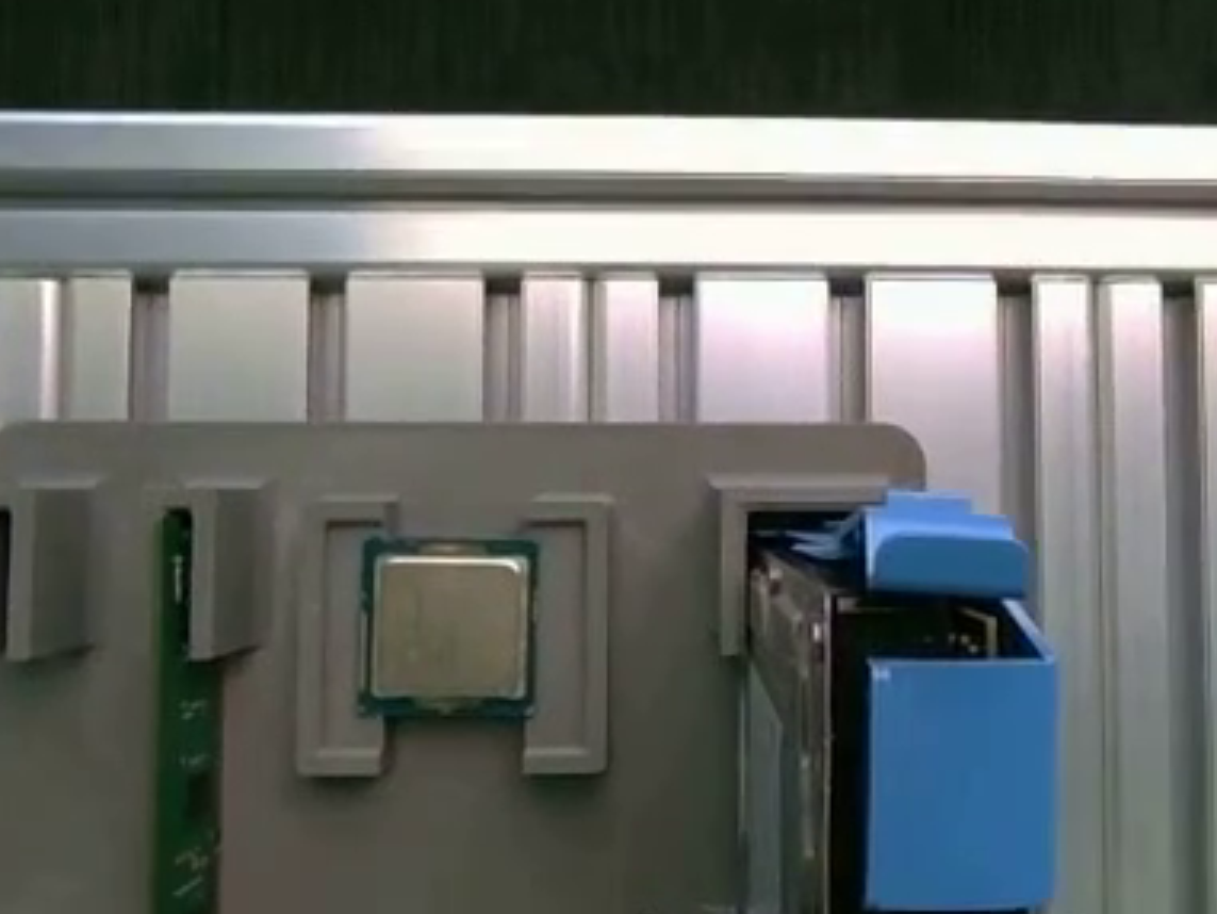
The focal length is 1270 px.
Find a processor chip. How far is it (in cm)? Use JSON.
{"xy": [442, 602], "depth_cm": 26.5}
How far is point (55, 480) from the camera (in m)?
0.27
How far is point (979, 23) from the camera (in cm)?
114.4
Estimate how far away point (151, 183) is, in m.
0.28
